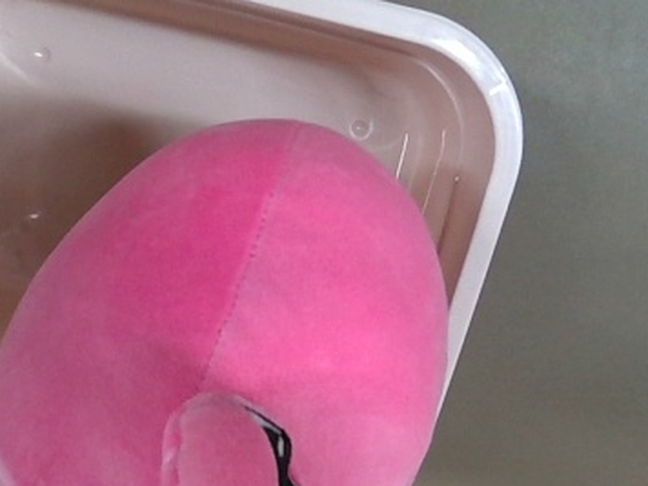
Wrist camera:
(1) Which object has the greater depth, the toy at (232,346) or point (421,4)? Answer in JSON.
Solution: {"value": "point (421,4)"}
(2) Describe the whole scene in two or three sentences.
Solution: A bright pink, rounded plush object with a visible seam rests in the corner of a pale plastic tub or tray with a white rim. A smaller pink flap with a black and white detail shows at the bottom of the view. The surface around the container is plain grey-green.
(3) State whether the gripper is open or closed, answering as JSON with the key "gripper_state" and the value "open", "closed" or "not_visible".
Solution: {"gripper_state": "not_visible"}
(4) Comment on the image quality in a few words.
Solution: Slightly soft and grainy, adequately lit.
